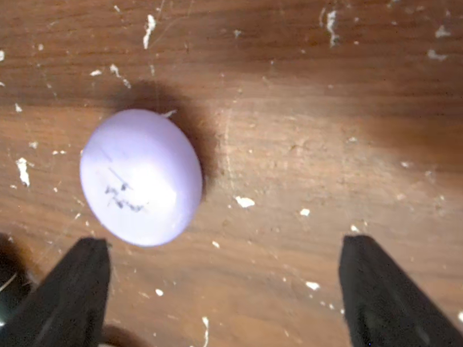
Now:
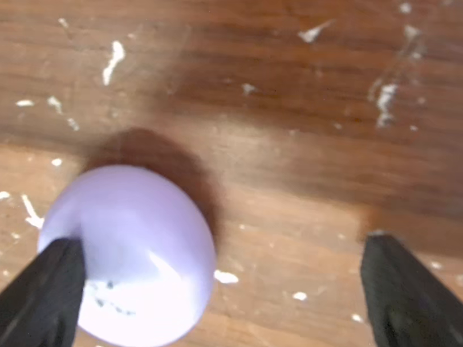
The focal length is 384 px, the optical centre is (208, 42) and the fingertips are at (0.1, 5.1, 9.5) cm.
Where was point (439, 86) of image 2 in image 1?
[366, 6]
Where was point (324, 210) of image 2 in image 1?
[305, 126]
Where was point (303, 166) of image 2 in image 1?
[284, 89]
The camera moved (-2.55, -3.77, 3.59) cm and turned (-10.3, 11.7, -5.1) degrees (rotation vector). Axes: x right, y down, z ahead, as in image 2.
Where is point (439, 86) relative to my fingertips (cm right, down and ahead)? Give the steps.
Same point in image 1: (366, 6)
Lens distortion: small
With the camera's turn undone = (366, 6) rotated by (10.3, -11.7, 5.1) degrees = (289, -51)
Parallax in x = 289 - 439 = -150 px
Pixels from centre = 289 - 208 = 81 px
Depth = (focal length * move right - pixels from centre * move ahead) / parallax = (384 * (-2.55) - 81 * 3.59) / (-150) = (-979.2 - 290.79) / (-150) = -1269.99 / (-150) = 8.5 cm
Right of the camera = (x - centre x) * depth / focal length = (439 - 208) * 8.5 / 384 = 5.1 cm
Down from the camera = (y - centre y) * depth / focal length = (86 - 42) * 8.5 / 384 = 1.0 cm
From the fingertips = (right, down, depth) - fingertips = (5.1, 1.0, 8.5) - (0.1, 5.1, 9.5) = (5.0, -4.1, -1.0) cm
Is that point where the fingertips would close? no
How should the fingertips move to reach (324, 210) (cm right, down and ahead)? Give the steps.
Same point in image 1: (305, 126)
Lens distortion: small
With the camera's turn undone = (305, 126) rotated by (10.3, -11.7, 5.1) degrees = (219, 59)
Parallax in y = 59 - 210 = -151 px
Pixels from centre = 59 - 42 = 17 px
Depth = (focal length * move down - pixels from centre * move ahead) / parallax = (384 * (-3.77) - 17 * 3.59) / (-151) = (-1447.68 - 61.03) / (-151) = -1508.71 / (-151) = 10.0 cm
Right of the camera: about 3.0 cm
Down from the camera: about 4.1 cm
From the fingertips = (right, down, depth) - fingertips = (3.0, 4.1, 10.0) - (0.1, 5.1, 9.5) = (2.9, -1.0, 0.5) cm
Is that point where the fingertips would close? maybe
